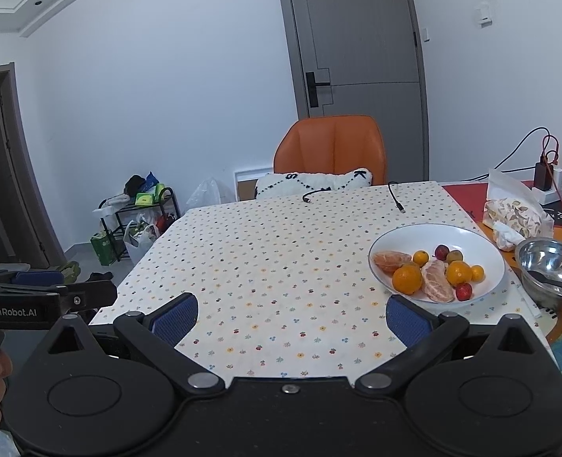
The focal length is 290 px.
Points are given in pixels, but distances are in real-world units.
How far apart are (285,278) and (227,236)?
22.3cm

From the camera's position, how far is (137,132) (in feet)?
6.427

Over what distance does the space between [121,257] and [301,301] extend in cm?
227.7

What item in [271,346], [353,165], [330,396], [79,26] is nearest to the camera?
[330,396]

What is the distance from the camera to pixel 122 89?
1817 mm

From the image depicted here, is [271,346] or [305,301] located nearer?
[271,346]

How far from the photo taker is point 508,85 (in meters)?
0.792

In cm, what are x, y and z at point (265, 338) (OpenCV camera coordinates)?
(-2.0, 13.8, 35.4)

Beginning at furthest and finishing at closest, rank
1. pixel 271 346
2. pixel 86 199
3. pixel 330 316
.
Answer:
pixel 86 199, pixel 330 316, pixel 271 346

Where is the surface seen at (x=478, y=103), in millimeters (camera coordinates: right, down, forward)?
(924, -588, 1058)

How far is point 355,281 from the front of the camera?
428mm

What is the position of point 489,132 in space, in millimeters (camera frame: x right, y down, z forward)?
(939, -433, 1036)

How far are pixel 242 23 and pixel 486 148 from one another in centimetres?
163.9

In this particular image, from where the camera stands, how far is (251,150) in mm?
1975

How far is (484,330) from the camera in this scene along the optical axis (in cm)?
7.3

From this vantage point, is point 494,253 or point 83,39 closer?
point 494,253

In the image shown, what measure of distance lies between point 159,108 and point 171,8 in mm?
770

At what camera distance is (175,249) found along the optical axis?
2.039 ft

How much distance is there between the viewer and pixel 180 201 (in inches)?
85.74

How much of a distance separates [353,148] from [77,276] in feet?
7.819

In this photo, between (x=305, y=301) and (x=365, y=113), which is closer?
(x=305, y=301)

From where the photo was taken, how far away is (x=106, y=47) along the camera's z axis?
1.663m

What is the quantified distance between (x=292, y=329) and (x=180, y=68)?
1.995m
